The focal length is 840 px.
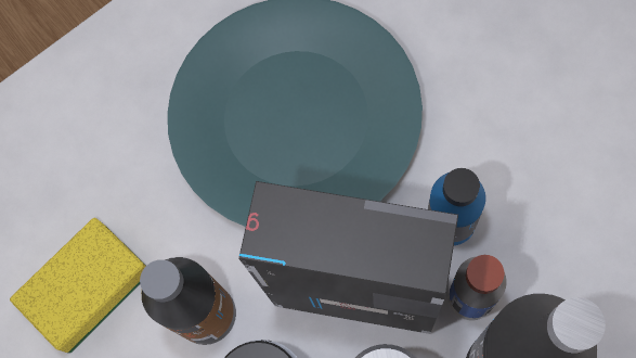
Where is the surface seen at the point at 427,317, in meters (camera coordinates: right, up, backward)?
(0.090, -0.113, -0.686)

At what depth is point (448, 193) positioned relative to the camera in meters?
0.695

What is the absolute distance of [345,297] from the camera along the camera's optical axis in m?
0.671

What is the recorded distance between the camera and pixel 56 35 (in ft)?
6.364

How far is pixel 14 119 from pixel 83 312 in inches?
9.01

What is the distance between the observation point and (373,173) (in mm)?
815

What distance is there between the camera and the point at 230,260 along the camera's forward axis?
2.665 feet

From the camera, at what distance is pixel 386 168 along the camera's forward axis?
81.2 cm

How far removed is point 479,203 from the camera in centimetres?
71.7

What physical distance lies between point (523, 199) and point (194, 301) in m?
0.338

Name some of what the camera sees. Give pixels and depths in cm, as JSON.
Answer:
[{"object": "box", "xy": [349, 256], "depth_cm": 59.0}, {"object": "bottle", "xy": [186, 299], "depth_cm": 65.8}]

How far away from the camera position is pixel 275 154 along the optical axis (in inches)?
32.99

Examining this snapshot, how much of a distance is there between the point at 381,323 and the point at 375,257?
19.9 cm

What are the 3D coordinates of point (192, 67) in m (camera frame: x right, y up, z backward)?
(-0.126, 0.112, -0.858)

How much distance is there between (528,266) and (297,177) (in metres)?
0.238
